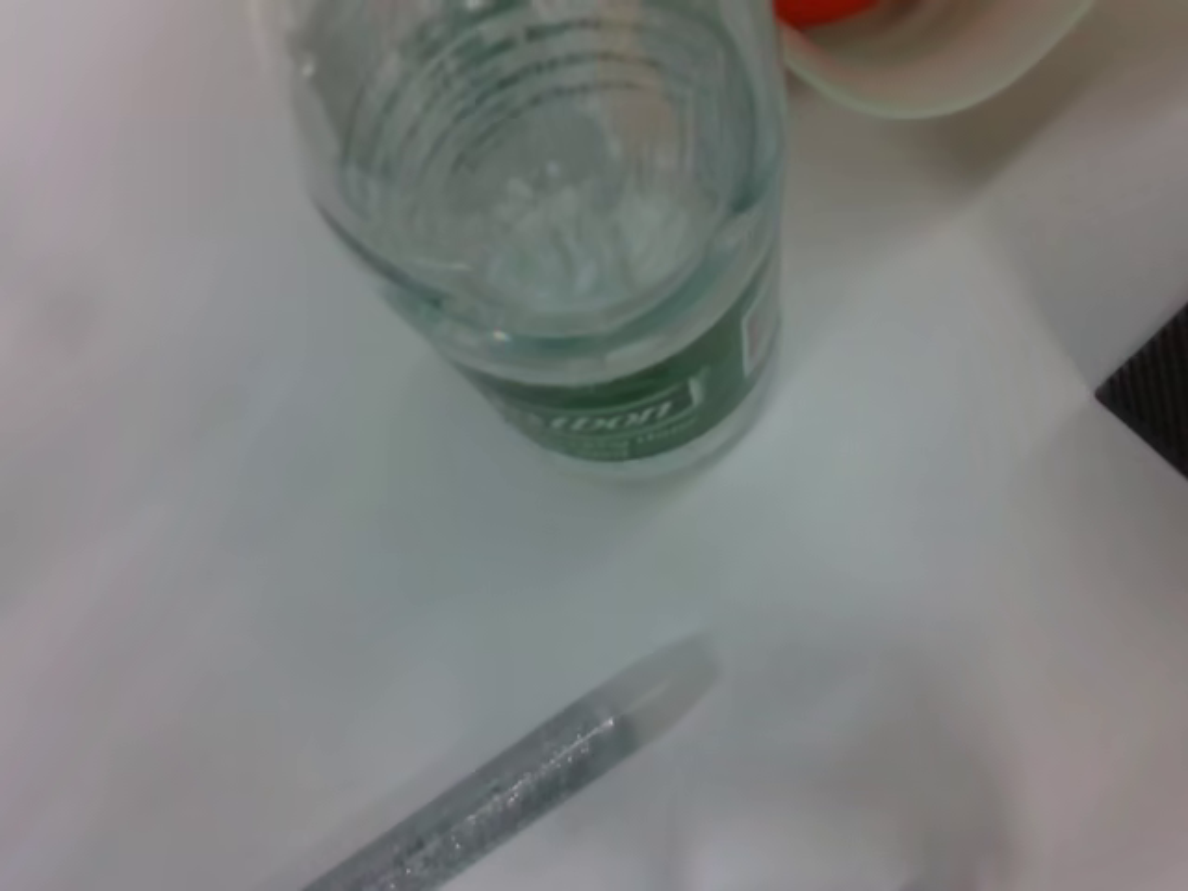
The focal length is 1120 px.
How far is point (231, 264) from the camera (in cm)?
25.6
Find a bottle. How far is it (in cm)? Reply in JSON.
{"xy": [557, 244], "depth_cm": 12.6}
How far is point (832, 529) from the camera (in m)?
0.23
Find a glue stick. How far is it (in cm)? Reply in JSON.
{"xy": [520, 789], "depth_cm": 21.1}
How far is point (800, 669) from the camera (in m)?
0.22
